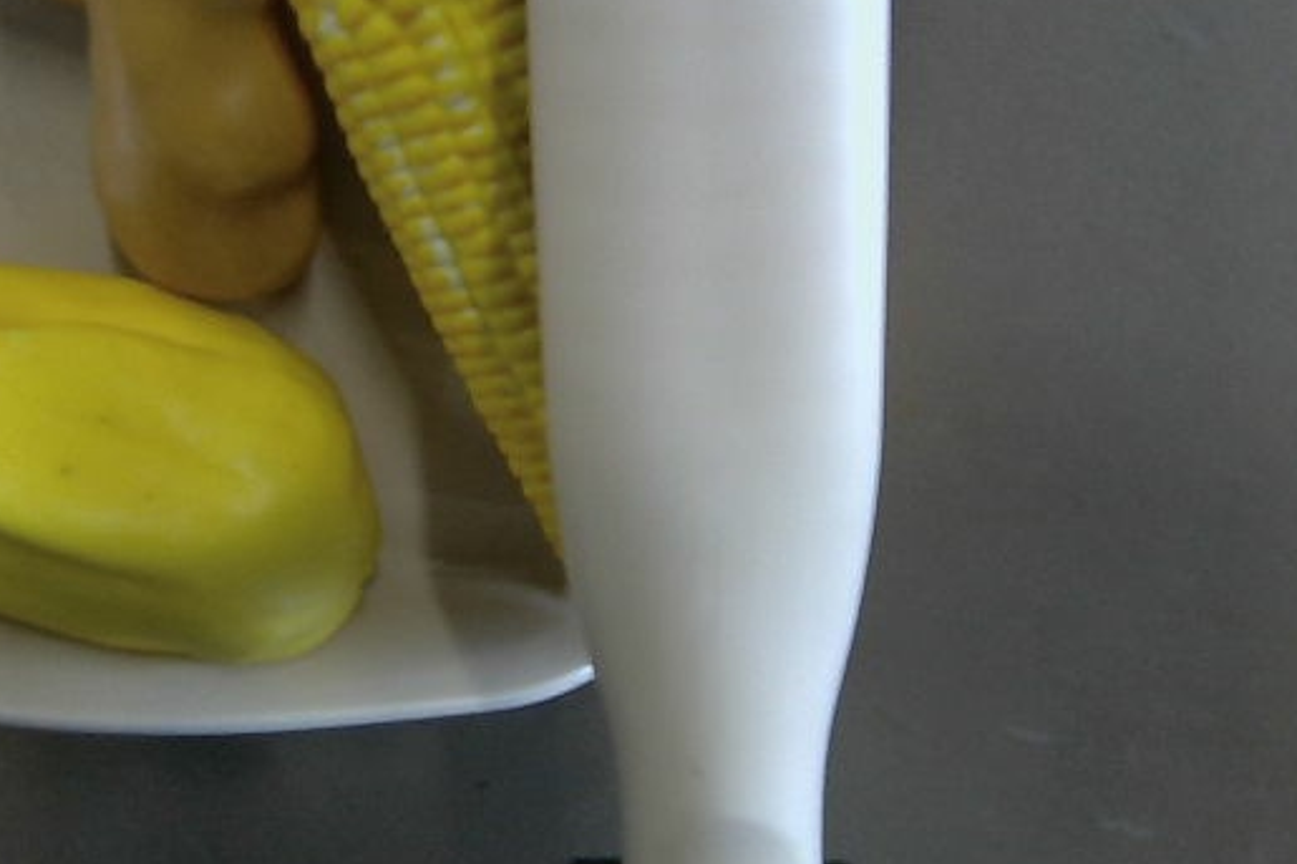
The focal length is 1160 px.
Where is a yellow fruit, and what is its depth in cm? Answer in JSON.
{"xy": [89, 457], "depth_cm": 17.6}
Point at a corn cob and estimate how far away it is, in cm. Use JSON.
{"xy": [404, 84], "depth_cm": 13.8}
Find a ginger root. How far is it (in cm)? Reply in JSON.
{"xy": [180, 31], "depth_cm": 16.6}
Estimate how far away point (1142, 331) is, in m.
0.216
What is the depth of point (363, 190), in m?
0.205
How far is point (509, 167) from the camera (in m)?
0.137
